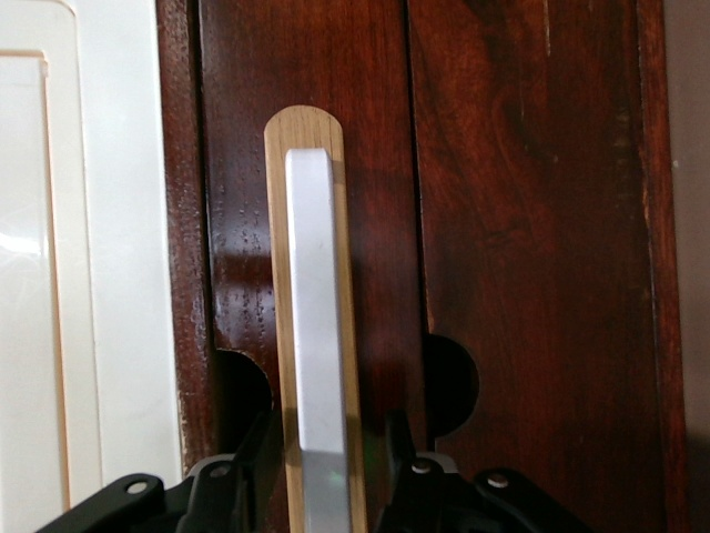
Is pixel (534, 42) more distant from the camera than 0.22 m? Return JSON.

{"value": false}

For this image, determine the depth of pixel (479, 285). I need it in m. Return JSON.

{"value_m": 0.167}

Could you estimate how far pixel (33, 203) is from the camera in m? Return JSON.

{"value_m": 0.154}

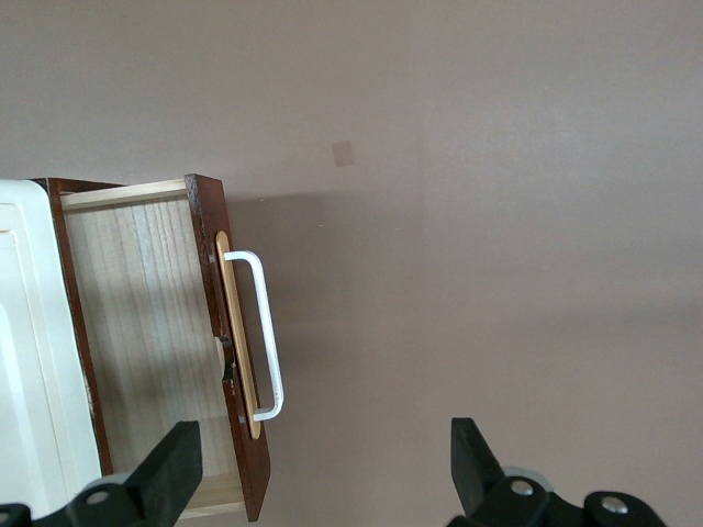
Is pixel (149, 289) more distant from the camera than 0.9 m? Return JSON.

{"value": false}

For this image, determine the depth of pixel (102, 303). I need it in m. Return JSON.

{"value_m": 0.406}

Could you estimate how far pixel (635, 193) is from the camera in m? Return JSON.

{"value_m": 0.521}

